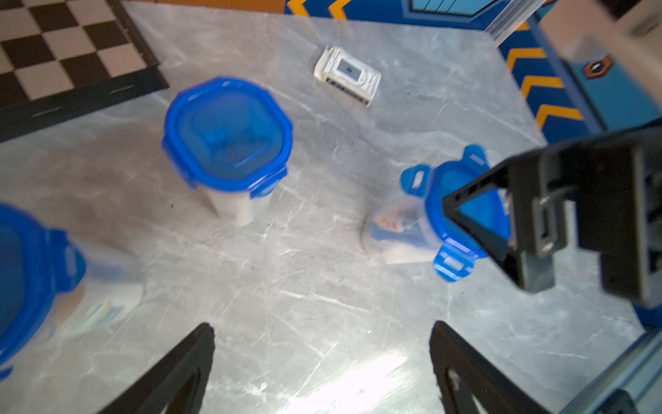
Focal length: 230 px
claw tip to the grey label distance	0.39 m
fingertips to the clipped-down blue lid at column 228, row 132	0.14 m
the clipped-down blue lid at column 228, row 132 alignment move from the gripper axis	left: 0.07 m and up: 0.06 m
